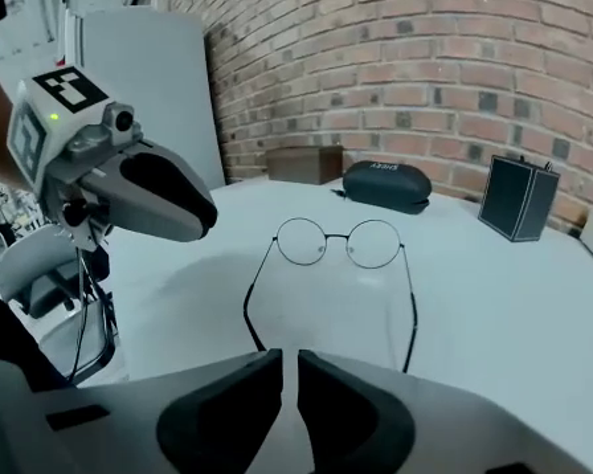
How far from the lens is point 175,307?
6.85 inches

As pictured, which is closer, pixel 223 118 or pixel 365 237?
pixel 365 237

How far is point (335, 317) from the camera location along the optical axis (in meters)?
0.154

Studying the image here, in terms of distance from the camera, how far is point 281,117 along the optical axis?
651 mm

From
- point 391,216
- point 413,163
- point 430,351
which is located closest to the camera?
point 430,351

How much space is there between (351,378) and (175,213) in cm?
14.9

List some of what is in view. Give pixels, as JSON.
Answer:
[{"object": "glasses", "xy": [302, 245]}]

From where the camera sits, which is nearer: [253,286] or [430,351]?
[430,351]

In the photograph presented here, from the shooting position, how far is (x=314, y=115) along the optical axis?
0.573m

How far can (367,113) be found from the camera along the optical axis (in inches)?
18.67

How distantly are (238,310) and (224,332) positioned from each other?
2.6 centimetres

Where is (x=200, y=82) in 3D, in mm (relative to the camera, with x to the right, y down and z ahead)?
(-395, -655, 682)

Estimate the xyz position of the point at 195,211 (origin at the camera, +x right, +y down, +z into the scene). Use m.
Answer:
(-0.086, -0.023, 0.159)

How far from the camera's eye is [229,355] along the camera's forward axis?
0.128m

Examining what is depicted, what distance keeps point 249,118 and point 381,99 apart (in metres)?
0.529

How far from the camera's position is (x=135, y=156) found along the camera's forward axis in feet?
0.456

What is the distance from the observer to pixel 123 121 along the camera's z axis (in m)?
0.123

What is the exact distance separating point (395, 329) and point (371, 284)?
54mm
